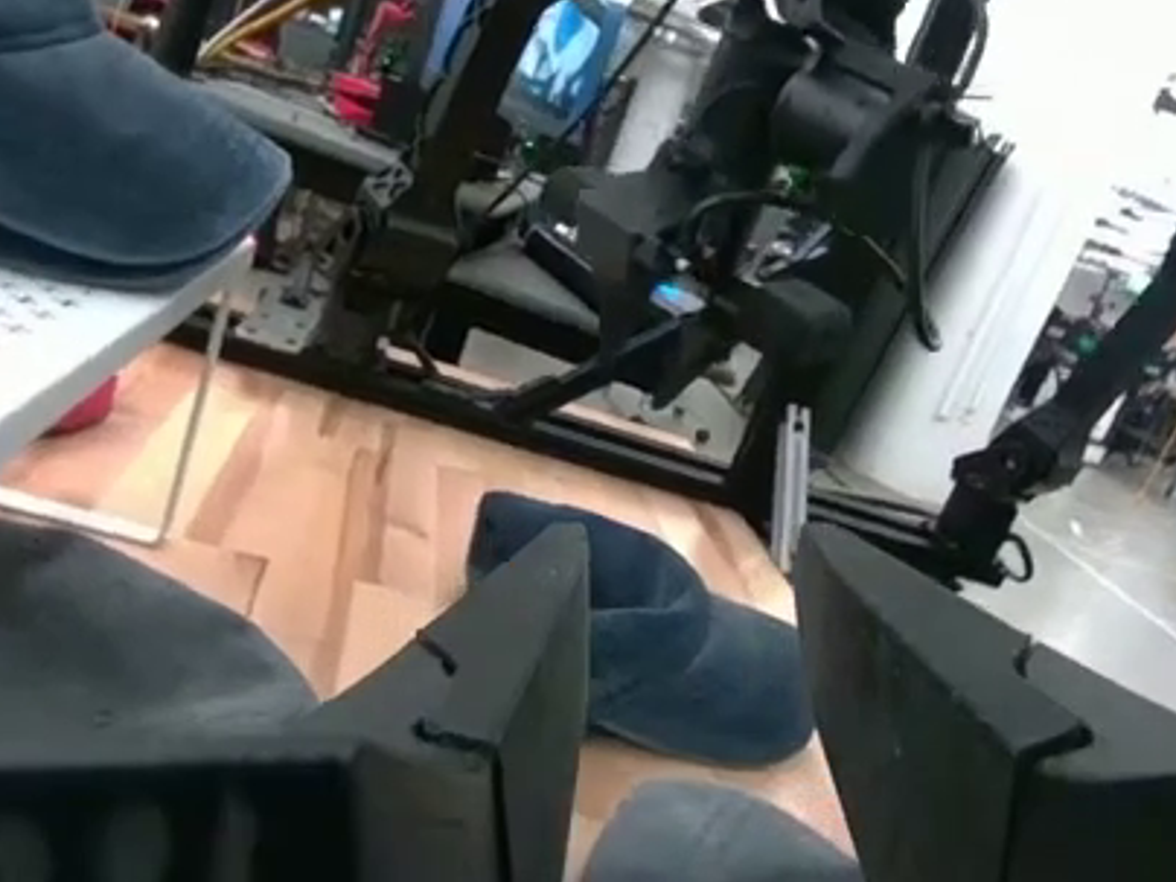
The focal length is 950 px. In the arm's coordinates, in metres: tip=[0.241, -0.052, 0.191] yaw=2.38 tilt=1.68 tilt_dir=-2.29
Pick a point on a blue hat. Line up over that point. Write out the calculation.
Blue hat: at (697, 668)
Where the gripper would land: (555, 878)
Gap right in the image: about 0.088 m
Gap up in the image: about 0.286 m
Image right, in the arm's axes = (cos(yaw), sin(yaw)) = (cos(2.38), sin(2.38)) = (-0.724, 0.690)
Image up, in the arm's axes = (-sin(yaw), cos(yaw)) = (-0.690, -0.724)
Move = gap right * image right + gap up * image up = 0.088 * (-0.724, 0.690) + 0.286 * (-0.690, -0.724) = (-0.261, -0.146) m
Target = tip + move = (0.241, -0.052) + (-0.261, -0.146) = (-0.020, -0.198) m
Length of the move = sqrt((-0.261)^2 + (-0.146)^2) = 0.299 m
Already lined up (within 0.02 m)? 0.299 >= 0.02, so no
